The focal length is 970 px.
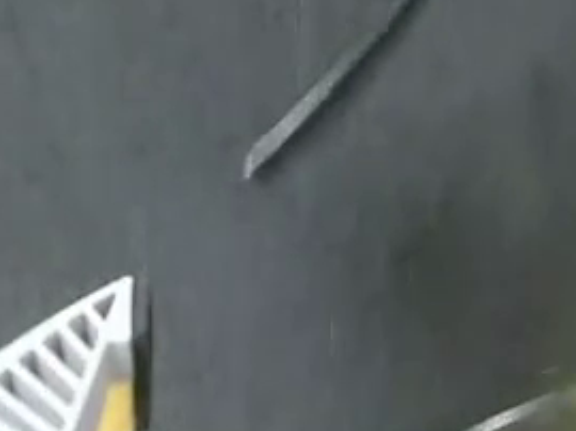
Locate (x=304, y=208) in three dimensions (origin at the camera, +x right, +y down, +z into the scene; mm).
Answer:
(3, -2, 211)

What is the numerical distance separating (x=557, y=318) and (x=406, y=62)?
6.3 cm

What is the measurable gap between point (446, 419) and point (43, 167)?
100mm

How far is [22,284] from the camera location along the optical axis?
0.206 m

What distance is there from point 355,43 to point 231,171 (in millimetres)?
39

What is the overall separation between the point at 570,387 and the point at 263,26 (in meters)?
0.100

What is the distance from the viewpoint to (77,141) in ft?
0.689

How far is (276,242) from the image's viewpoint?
21.0cm

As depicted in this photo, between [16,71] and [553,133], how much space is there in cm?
11.8

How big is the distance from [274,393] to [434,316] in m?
0.037

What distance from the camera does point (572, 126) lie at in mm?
215

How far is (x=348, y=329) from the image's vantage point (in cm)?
20.8

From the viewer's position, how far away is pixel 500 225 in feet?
0.696

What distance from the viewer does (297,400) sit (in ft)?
0.676

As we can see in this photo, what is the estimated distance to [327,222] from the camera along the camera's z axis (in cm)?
21.1

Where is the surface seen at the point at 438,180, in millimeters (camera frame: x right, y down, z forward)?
(32, -8, 213)

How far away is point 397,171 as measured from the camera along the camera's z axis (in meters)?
0.212

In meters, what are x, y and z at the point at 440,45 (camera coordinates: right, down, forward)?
(0.033, -0.037, 0.216)
